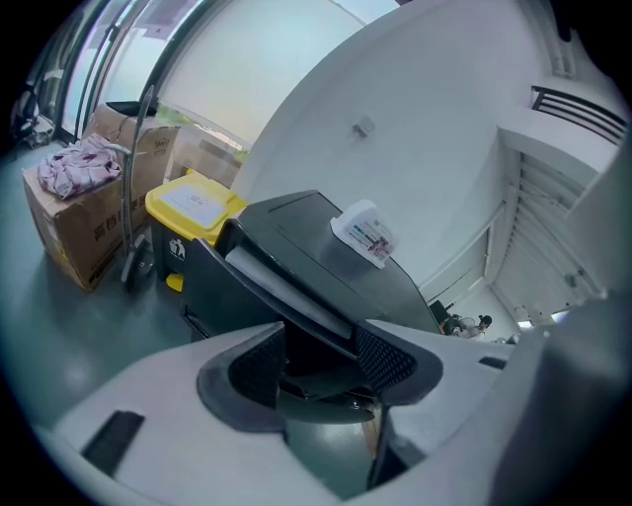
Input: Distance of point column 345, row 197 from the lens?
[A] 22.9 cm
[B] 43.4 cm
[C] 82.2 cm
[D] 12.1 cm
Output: C
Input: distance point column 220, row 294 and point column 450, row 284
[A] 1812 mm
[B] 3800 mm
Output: B
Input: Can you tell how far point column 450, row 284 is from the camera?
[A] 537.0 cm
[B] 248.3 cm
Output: B
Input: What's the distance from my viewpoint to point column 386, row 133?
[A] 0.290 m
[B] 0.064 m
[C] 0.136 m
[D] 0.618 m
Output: D
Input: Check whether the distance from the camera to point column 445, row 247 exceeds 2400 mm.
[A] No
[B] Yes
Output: A
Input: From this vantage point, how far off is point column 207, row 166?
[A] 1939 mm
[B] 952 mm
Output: B
